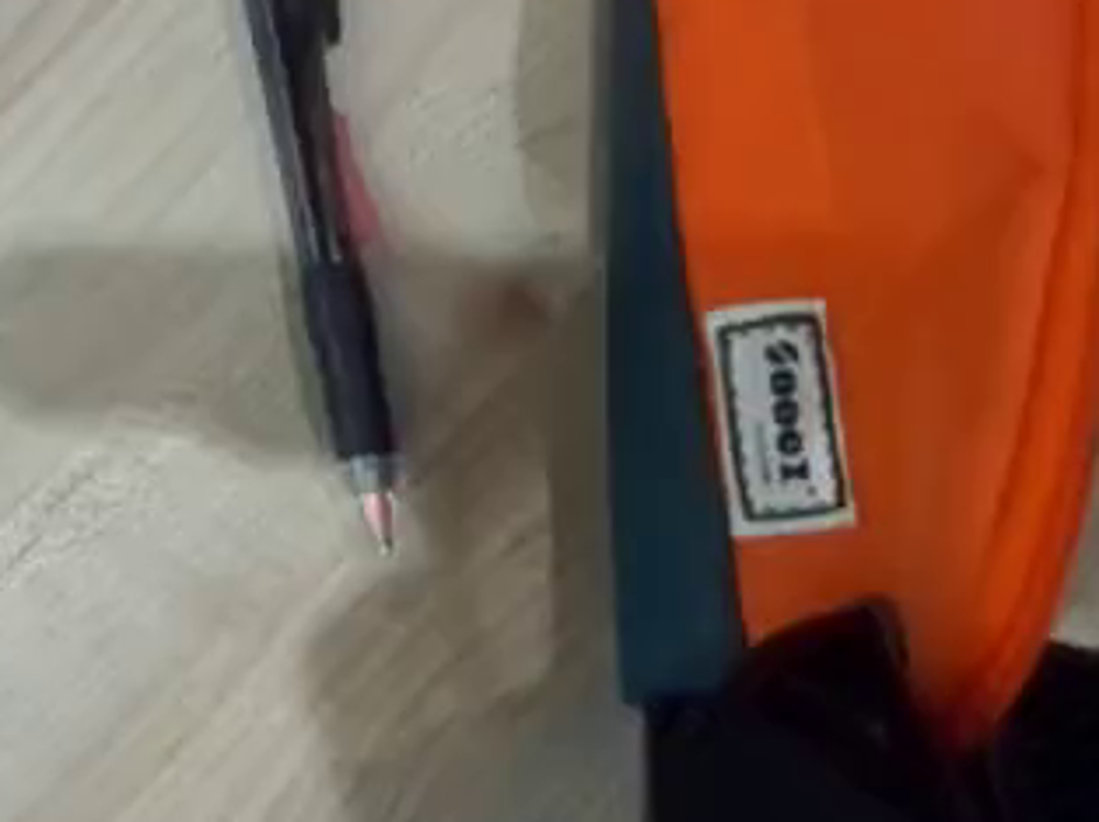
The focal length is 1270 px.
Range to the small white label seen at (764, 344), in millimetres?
Close to 191 millimetres.
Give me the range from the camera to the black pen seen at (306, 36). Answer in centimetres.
The depth is 22.1 centimetres.
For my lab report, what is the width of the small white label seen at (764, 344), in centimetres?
I'd put it at 1.8 centimetres.
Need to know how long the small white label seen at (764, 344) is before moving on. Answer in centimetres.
I'd put the small white label seen at (764, 344) at 3.4 centimetres.
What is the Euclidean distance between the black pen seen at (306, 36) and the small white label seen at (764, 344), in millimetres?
The distance is about 100 millimetres.
